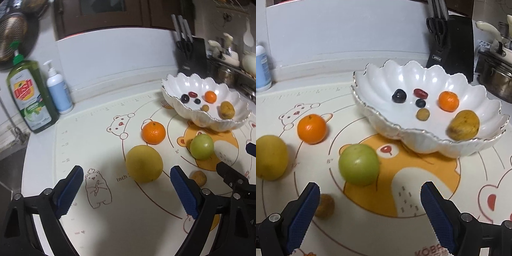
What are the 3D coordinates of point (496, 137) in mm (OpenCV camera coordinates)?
(145, 10, 175)

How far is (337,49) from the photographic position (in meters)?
0.441

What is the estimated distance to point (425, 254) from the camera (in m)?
0.125

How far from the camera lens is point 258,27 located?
30.1cm

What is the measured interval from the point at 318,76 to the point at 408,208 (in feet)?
1.434

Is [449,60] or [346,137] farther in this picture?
[449,60]

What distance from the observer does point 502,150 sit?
10.30 inches

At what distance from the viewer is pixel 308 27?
14.49 inches

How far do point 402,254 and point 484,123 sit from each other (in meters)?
0.262

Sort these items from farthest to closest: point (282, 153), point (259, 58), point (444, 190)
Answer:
point (259, 58)
point (444, 190)
point (282, 153)

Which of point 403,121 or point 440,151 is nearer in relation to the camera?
point 440,151

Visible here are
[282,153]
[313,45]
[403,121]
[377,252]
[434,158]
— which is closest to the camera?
[377,252]

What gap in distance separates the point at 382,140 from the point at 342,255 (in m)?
0.173

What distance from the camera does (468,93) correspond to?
0.336 meters

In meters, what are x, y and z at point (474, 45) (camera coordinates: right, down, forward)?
(0.341, -0.310, 0.486)

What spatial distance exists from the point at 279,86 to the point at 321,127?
293 millimetres

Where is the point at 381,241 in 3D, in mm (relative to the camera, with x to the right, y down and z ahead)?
(0, 112, 135)

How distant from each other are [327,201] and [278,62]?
0.458m

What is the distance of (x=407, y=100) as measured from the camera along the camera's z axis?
0.339 metres

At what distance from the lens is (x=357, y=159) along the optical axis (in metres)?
0.169

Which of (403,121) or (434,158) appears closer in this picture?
(434,158)

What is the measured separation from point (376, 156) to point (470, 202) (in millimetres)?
137

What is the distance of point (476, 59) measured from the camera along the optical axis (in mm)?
526
